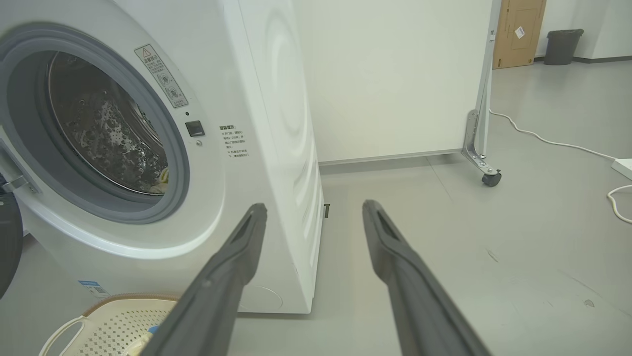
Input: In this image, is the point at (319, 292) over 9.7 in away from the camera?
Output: yes
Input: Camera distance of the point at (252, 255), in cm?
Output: The point at (252, 255) sits about 8.5 cm away.
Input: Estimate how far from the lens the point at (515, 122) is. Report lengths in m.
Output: I'd estimate 1.202 m.
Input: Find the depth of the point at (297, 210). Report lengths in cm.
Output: The camera is 49.5 cm from the point at (297, 210).
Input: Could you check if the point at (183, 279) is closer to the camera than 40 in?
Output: yes
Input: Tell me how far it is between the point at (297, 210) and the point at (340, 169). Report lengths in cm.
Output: 62.2 cm or so.
